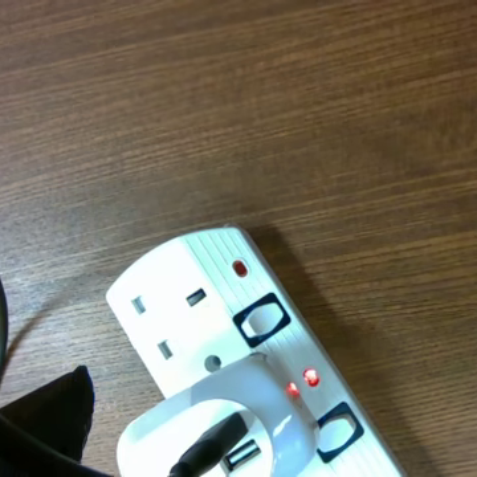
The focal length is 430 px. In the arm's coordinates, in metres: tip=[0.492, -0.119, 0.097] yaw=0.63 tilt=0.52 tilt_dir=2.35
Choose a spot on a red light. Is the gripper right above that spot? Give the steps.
Red light: pixel (312, 376)
Spot straight below the gripper: (318, 337)
Gap right in the image ≈ -0.003 m
Gap up in the image ≈ -0.015 m
Image right, in the arm's axes = (cos(yaw), sin(yaw)) = (cos(0.63), sin(0.63)) = (0.808, 0.589)
Image up, in the arm's axes = (-sin(yaw), cos(yaw)) = (-0.589, 0.808)
Move = gap right * image right + gap up * image up = -0.003 * (0.808, 0.589) + (-0.015) * (-0.589, 0.808) = (0.006, -0.014) m
Goal = tip + move = (0.492, -0.119) + (0.006, -0.014) = (0.498, -0.133) m
Length of the move = sqrt(0.006^2 + (-0.014)^2) = 0.015 m
Lined up (within 0.02 m)? 0.015 < 0.02, so yes
